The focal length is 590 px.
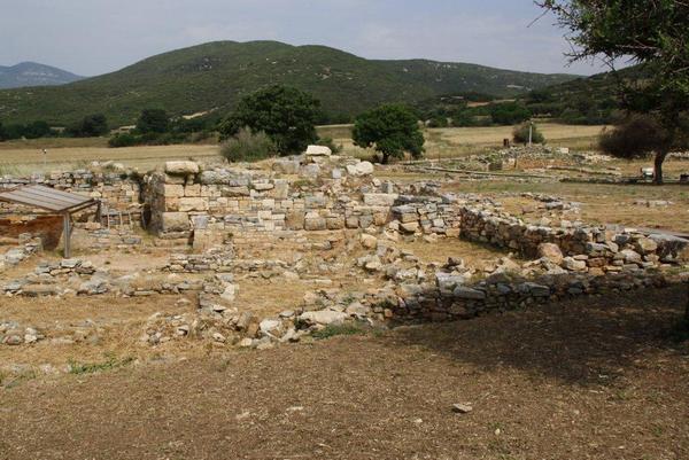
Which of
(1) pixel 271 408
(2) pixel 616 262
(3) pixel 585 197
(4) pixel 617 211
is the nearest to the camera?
(1) pixel 271 408

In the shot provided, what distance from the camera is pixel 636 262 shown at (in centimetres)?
1073

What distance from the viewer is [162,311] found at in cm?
1063

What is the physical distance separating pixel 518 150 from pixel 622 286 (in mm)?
40284

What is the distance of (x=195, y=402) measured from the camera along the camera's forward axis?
20.0ft

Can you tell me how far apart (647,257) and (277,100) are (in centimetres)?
3604

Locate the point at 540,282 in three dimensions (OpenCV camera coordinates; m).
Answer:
(3.16, 0.85, 9.61)

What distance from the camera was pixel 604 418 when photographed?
16.9 ft

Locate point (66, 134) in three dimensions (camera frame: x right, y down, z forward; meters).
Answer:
(-32.54, -11.14, 69.50)

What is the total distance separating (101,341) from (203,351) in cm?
186

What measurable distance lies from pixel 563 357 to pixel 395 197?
12.2 m

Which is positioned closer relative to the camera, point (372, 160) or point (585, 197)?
point (585, 197)

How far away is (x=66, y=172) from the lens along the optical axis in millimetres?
21781

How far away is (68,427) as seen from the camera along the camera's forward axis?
576 centimetres

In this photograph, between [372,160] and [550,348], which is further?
[372,160]

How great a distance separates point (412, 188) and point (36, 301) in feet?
49.2

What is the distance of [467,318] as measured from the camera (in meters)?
9.13

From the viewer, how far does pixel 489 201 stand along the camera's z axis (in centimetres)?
1919

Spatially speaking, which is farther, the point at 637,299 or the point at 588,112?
the point at 588,112

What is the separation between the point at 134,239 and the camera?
16750mm

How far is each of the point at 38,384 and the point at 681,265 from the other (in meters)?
10.2

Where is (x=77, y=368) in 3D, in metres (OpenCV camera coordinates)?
(-3.60, 1.88, 8.03)

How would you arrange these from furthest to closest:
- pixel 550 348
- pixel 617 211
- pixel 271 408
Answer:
pixel 617 211
pixel 550 348
pixel 271 408
